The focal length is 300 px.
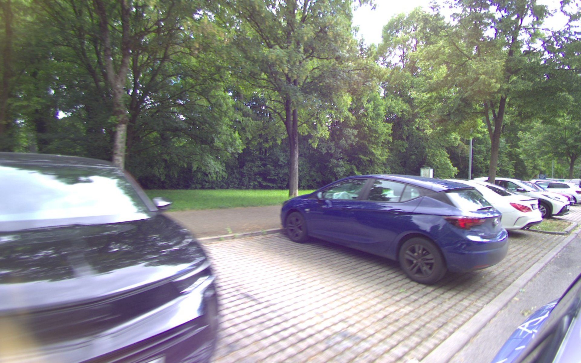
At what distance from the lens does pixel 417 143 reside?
35170 millimetres

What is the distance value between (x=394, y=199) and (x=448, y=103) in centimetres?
770

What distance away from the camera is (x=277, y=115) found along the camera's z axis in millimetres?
17154

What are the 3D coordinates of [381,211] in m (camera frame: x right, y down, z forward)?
(1.49, 0.50, 4.71)

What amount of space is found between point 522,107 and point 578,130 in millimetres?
21823

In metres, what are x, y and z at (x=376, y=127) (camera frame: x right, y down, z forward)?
(8.51, -4.60, 28.54)

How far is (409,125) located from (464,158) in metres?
10.7

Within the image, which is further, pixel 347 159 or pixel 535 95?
pixel 347 159

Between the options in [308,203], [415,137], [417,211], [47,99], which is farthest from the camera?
[415,137]

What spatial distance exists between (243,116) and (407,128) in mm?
20116

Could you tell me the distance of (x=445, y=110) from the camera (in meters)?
10.4

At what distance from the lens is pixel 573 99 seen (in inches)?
333

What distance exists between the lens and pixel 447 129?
12.5m

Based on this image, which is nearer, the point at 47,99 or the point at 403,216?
the point at 403,216

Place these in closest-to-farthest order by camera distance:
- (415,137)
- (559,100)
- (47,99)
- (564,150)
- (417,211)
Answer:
1. (417,211)
2. (559,100)
3. (47,99)
4. (564,150)
5. (415,137)

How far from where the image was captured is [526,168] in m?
40.5

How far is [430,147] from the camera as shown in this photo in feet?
114

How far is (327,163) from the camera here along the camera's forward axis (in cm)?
3438

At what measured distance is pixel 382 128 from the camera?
97.5 feet

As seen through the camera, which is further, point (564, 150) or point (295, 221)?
point (564, 150)

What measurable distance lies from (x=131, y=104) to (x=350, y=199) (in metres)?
16.5

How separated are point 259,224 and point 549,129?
96.9ft

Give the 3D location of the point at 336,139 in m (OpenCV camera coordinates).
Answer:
(4.82, -3.58, 29.19)
